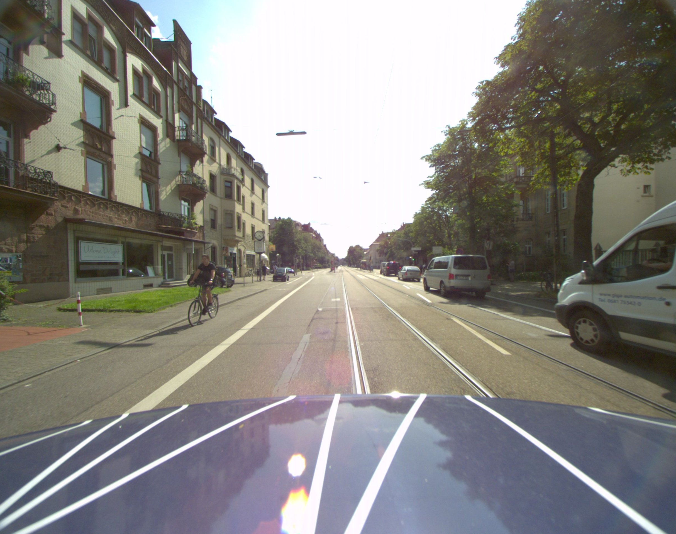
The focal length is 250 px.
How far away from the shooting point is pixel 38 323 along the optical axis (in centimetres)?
739

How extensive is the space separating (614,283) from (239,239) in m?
28.8

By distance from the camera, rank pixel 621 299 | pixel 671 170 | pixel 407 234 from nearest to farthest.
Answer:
1. pixel 621 299
2. pixel 671 170
3. pixel 407 234

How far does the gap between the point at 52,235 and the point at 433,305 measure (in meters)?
16.3

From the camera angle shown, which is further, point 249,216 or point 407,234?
point 407,234

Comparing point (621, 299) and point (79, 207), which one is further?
point (79, 207)

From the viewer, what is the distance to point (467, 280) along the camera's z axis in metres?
10.8

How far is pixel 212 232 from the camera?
24.3 metres

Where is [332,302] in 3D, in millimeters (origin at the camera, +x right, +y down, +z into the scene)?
(-257, 1584, 11250)

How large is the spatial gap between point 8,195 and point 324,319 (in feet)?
38.6

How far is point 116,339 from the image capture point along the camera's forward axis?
244 inches

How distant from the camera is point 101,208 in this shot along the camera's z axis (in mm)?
13130

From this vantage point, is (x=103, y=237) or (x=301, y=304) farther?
(x=103, y=237)

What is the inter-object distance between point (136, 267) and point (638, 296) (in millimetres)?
21300

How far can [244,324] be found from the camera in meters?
7.55

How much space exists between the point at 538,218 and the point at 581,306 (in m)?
26.7

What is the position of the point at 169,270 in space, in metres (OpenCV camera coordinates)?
(-13.09, 0.31, 19.73)

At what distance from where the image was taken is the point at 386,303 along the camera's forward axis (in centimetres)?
1061

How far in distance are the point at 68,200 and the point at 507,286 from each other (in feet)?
81.3

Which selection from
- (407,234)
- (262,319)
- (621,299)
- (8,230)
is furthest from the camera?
(407,234)

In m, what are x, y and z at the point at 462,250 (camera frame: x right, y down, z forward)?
(12.05, -1.61, 24.43)

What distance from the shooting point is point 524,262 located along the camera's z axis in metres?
25.3

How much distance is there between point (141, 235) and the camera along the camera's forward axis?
51.4ft
